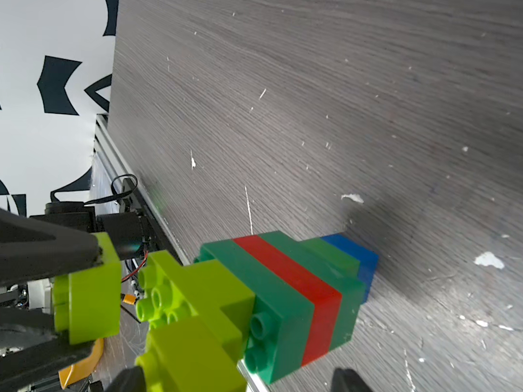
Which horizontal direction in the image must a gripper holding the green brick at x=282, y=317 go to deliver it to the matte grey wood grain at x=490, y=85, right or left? right
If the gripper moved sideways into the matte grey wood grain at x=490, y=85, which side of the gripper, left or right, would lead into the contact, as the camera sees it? right
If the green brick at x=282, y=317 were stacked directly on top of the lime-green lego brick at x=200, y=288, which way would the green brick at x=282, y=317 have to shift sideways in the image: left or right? left
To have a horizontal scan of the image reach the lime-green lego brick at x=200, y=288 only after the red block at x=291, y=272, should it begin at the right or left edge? right
